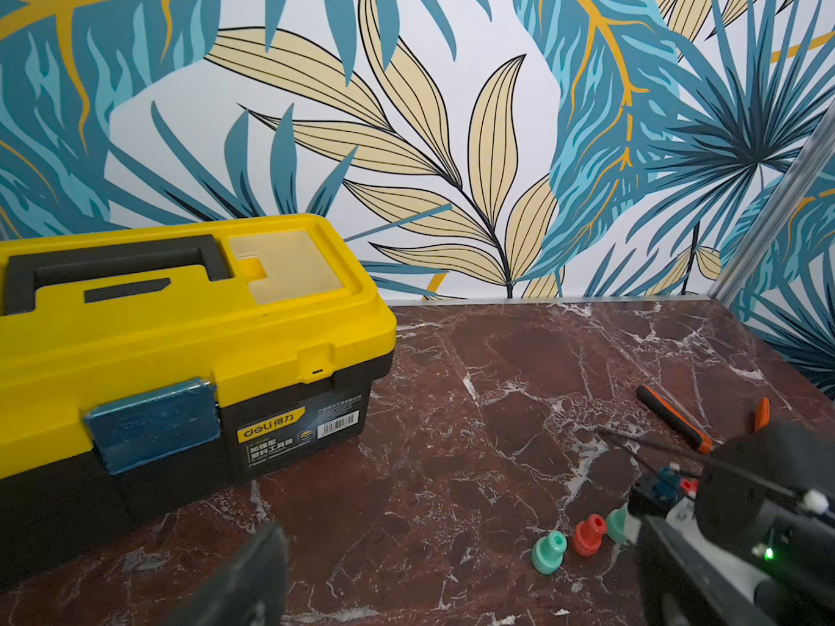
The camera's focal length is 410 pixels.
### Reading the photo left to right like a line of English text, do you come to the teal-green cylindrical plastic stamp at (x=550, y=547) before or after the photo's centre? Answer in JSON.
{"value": "after"}

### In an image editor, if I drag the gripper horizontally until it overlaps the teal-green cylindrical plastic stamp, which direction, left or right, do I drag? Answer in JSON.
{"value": "right"}

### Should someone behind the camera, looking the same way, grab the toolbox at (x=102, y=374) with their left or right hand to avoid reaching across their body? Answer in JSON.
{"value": "left"}

